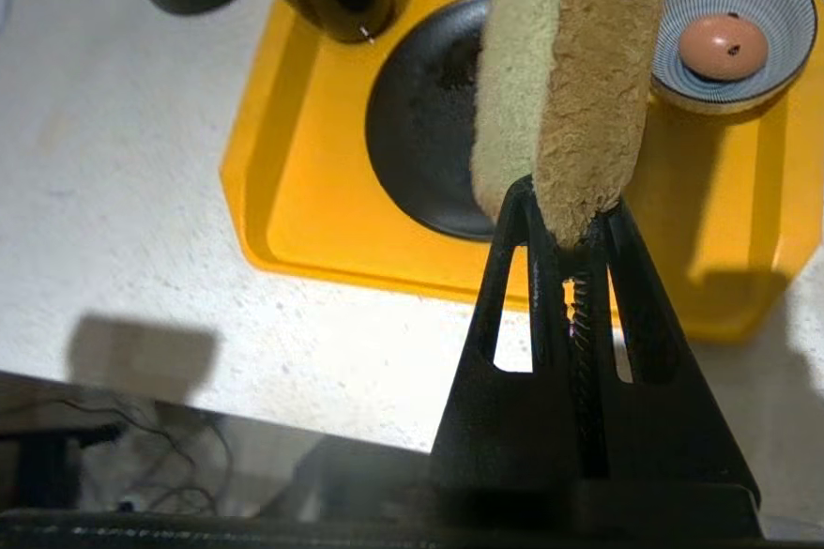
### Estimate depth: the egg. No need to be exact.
Roughly 40 cm.

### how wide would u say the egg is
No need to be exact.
Probably around 6 cm.

